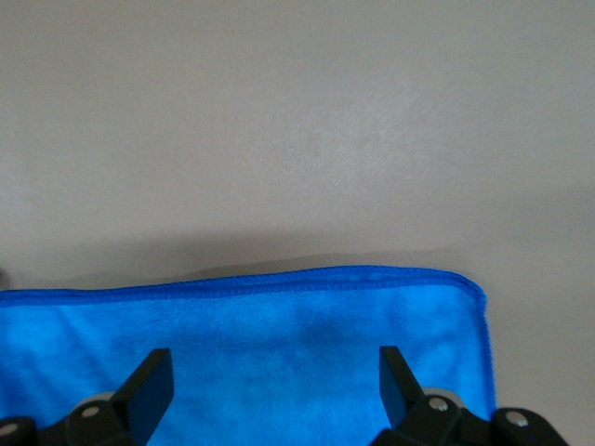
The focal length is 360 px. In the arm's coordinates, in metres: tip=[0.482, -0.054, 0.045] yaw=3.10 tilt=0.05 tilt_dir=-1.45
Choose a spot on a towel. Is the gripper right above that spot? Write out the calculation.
Towel: pixel (275, 350)
Going straight down, the gripper lands at: (280, 323)
Offset right in the picture: about -0.003 m
Offset up in the picture: about -0.016 m
Picture right, in the arm's axes = (cos(yaw), sin(yaw)) = (cos(3.10), sin(3.10)) = (-0.999, 0.042)
Picture up, in the arm's axes = (-sin(yaw), cos(yaw)) = (-0.042, -0.999)
Move = offset right * picture right + offset up * picture up = -0.003 * (-0.999, 0.042) + (-0.016) * (-0.042, -0.999) = (0.004, 0.016) m
Goal = tip + move = (0.482, -0.054) + (0.004, 0.016) = (0.486, -0.038) m
Length of the move = sqrt(0.004^2 + 0.016^2) = 0.016 m
Lined up (within 0.02 m)? 0.016 < 0.02, so yes
